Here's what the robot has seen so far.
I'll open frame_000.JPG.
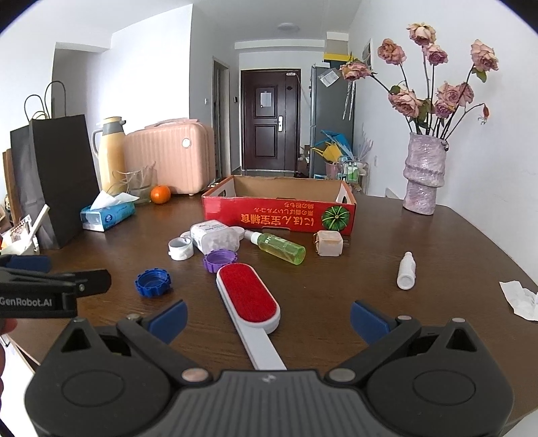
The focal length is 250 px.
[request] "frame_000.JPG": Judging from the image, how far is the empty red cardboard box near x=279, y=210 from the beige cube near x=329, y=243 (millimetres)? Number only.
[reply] 137
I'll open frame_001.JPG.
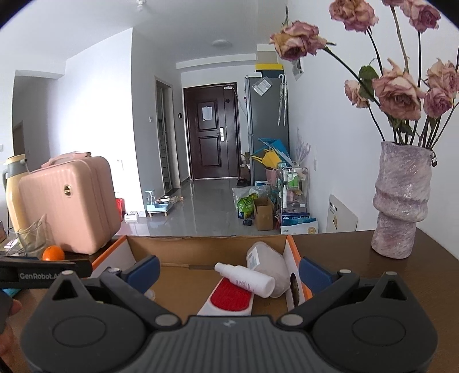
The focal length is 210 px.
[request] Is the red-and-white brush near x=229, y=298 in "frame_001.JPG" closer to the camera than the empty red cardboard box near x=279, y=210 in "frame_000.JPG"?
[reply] Yes
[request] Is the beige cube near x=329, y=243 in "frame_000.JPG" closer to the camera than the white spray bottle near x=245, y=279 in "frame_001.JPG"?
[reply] No
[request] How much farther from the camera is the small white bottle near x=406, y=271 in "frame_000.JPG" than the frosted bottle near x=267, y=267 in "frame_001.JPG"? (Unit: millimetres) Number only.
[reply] 48
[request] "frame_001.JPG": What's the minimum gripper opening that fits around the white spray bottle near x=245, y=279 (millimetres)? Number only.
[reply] 27
